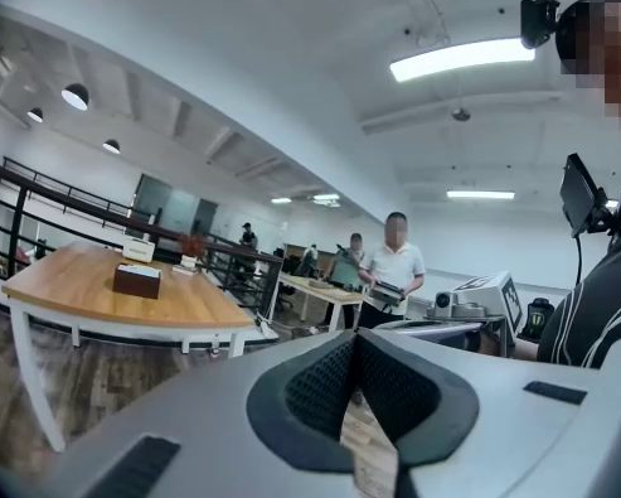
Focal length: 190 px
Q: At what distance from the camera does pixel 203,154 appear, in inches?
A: ~217 in
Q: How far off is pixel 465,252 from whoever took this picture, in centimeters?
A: ~346 cm
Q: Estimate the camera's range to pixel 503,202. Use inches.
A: ~115 in
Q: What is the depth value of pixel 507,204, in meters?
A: ~2.90 m
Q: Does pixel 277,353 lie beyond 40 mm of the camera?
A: yes
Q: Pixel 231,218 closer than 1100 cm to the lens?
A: yes
